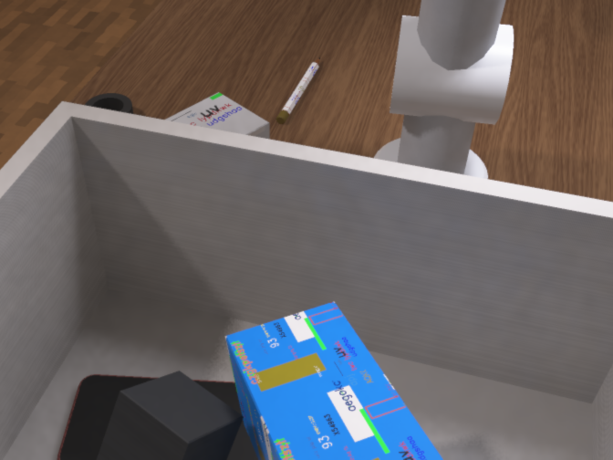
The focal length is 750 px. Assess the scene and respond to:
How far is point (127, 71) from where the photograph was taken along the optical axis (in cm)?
84.3

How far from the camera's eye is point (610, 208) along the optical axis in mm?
433

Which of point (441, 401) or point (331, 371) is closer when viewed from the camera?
point (331, 371)

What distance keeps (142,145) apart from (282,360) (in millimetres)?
183

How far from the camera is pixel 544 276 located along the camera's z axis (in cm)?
46.9

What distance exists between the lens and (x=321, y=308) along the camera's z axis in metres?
0.416

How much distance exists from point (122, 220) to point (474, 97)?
0.281 metres

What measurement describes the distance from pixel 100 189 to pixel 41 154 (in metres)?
0.070

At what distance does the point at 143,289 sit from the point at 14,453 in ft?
0.506

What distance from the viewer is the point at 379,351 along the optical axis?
1.835 ft

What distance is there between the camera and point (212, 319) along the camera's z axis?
0.577 m

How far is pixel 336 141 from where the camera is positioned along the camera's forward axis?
760mm

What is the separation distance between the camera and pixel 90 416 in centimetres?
50.1

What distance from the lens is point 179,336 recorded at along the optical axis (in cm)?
56.4

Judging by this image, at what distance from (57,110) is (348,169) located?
0.644ft

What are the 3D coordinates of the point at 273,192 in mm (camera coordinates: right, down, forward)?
(-21, -24, 480)

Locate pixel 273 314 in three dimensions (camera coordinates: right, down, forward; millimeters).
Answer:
(-25, 63, 563)

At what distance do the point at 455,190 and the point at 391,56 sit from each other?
47.7 centimetres

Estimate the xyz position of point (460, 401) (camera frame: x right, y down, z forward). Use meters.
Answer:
(0.108, 0.120, 0.533)
